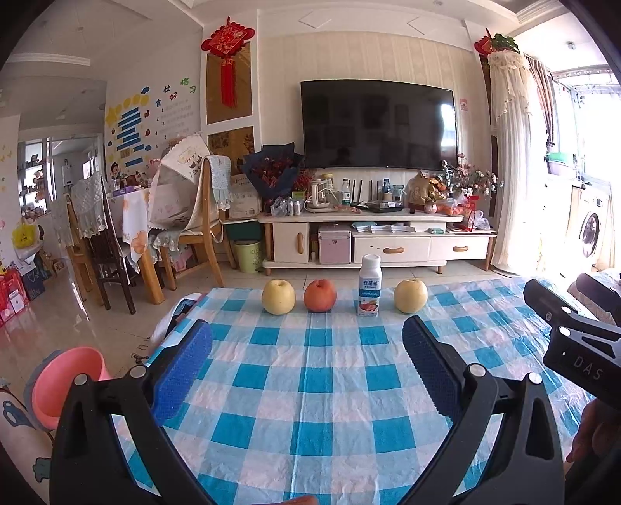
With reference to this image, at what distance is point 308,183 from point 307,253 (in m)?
0.51

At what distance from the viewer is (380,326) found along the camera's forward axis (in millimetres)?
478

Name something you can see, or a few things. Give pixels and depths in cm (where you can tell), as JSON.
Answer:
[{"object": "pink bin", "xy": [64, 383]}, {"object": "blue-checked table", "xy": [311, 389], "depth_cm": 34.0}, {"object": "TV cabinet", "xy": [373, 241], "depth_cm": 156.6}, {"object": "small white yogurt bottle", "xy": [370, 286], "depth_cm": 49.1}, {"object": "red apple", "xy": [319, 295], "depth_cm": 52.8}]

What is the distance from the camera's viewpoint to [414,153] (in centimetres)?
158.2

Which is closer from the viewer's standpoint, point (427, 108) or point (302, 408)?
point (302, 408)

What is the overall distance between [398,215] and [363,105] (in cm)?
86.1

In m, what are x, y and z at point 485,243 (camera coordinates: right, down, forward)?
(1.401, -0.077, 1.483)

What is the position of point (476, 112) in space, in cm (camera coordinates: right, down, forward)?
(145.2, -120.6, 138.2)

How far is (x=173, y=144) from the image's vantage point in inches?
63.55

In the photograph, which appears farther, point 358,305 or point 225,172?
point 225,172

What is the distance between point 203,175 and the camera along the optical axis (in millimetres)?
1333

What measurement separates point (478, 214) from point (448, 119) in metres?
0.79

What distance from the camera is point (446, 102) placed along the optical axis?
1.37 meters

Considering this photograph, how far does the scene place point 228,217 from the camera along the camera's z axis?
1782 millimetres

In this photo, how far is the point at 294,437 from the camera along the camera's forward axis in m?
0.25

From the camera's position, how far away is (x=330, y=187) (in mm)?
1712

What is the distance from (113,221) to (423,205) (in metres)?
2.14

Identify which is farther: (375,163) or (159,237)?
(375,163)
